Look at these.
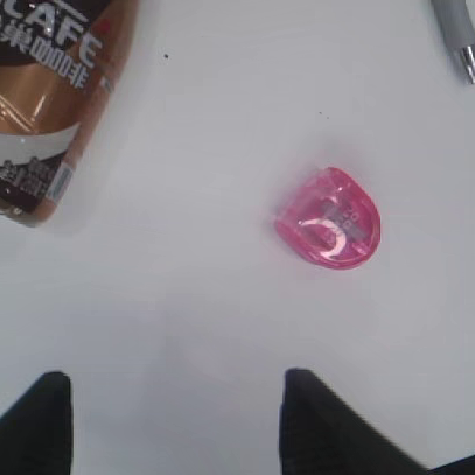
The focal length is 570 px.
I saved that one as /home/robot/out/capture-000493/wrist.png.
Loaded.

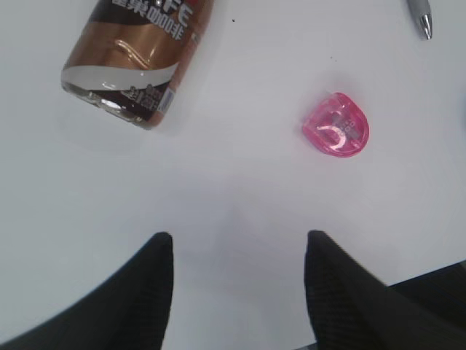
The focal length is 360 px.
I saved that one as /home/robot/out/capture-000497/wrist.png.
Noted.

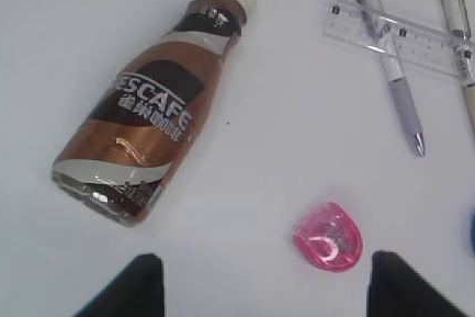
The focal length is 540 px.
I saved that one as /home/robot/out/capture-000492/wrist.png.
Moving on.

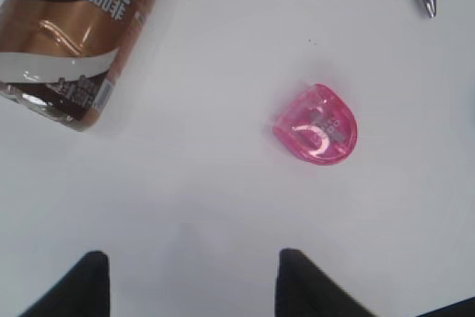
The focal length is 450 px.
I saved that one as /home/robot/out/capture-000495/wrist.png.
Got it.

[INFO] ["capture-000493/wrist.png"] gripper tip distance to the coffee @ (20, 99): 114 millimetres
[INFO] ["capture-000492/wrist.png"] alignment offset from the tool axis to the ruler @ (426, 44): right by 114 millimetres / up by 5 millimetres
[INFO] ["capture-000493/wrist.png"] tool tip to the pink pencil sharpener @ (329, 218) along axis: 132 millimetres
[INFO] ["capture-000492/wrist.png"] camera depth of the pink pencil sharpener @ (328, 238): 339 millimetres
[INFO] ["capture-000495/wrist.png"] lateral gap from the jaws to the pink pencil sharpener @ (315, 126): right by 66 millimetres
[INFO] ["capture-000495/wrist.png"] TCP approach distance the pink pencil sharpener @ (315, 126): 132 millimetres
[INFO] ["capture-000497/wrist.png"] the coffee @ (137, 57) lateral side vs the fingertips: left
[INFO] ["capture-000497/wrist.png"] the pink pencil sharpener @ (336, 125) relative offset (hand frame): right by 66 millimetres / up by 10 millimetres / forward by 132 millimetres
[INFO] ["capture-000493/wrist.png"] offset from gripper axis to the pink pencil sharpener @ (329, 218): right by 65 millimetres / up by 2 millimetres
